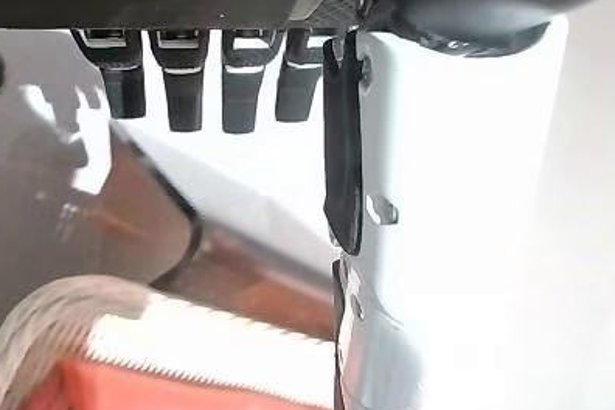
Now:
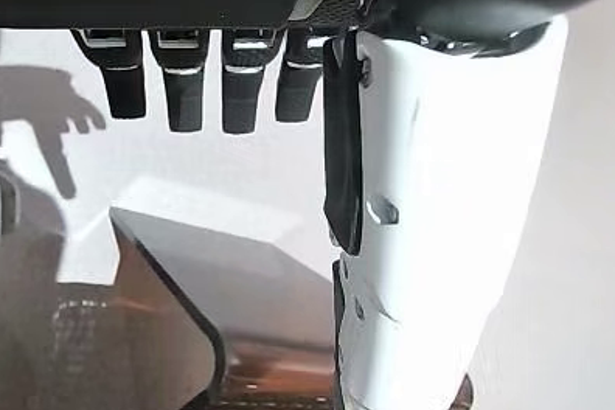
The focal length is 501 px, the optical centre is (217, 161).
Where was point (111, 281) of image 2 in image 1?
[97, 190]
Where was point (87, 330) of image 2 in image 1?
[63, 234]
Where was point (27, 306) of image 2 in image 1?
[5, 194]
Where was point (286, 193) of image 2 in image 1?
[290, 148]
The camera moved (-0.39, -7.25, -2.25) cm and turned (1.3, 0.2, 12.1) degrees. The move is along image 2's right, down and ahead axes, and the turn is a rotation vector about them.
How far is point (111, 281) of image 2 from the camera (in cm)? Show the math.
In image 1: (97, 190)
Lens distortion: small
With the camera's turn undone = (97, 190) rotated by (-1.3, -0.2, -12.1) degrees = (105, 226)
Parallax in y = 226 − 281 = -55 px
Pixels from centre = 226 − 161 = 65 px
Depth = (focal length × move down − pixels from centre × move ahead) / parallax = (501 × (-7.25) − 65 × (-2.25)) / (-55) = (-3632.25 − (-146.25)) / (-55) = -3486 / (-55) = 63.4 cm
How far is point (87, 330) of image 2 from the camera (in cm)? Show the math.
In image 1: (63, 234)
Lens distortion: small
With the camera's turn undone = (63, 234) rotated by (-1.3, -0.2, -12.1) degrees = (80, 277)
Parallax in y = 277 − 330 = -53 px
Pixels from centre = 277 − 161 = 116 px
Depth = (focal length × move down − pixels from centre × move ahead) / parallax = (501 × (-7.25) − 116 × (-2.25)) / (-53) = (-3632.25 − (-261)) / (-53) = -3371.25 / (-53) = 63.6 cm
